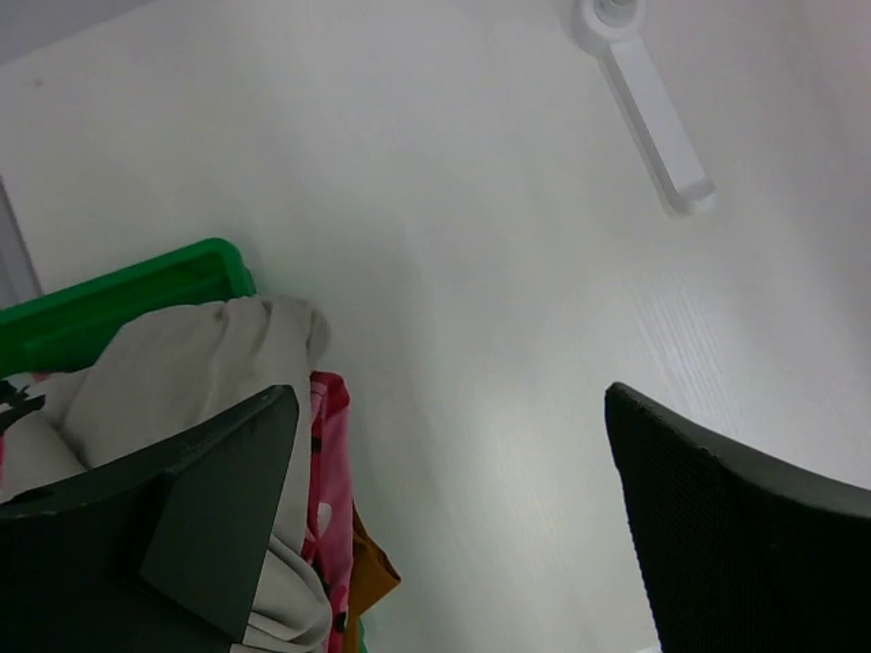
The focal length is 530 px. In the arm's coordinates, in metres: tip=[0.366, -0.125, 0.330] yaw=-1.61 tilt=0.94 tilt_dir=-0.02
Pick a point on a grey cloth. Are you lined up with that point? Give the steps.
Grey cloth: pixel (183, 363)
Going straight down, the gripper lands at: (462, 373)
Offset right in the image ~ -0.152 m
Offset up in the image ~ 0.010 m
Image right, in the arm's axes = (cos(yaw), sin(yaw)) = (cos(-1.61), sin(-1.61)) = (-0.039, -0.999)
Image up, in the arm's axes = (-sin(yaw), cos(yaw)) = (0.999, -0.039)
Move = offset right * image right + offset up * image up = -0.152 * (-0.039, -0.999) + 0.010 * (0.999, -0.039) = (0.016, 0.151) m
New position = tip + move = (0.366, -0.125) + (0.016, 0.151) = (0.382, 0.026) m
Length of the move = sqrt(0.016**2 + 0.151**2) = 0.152 m
Lined up (within 0.02 m)? 0.152 >= 0.02, so no
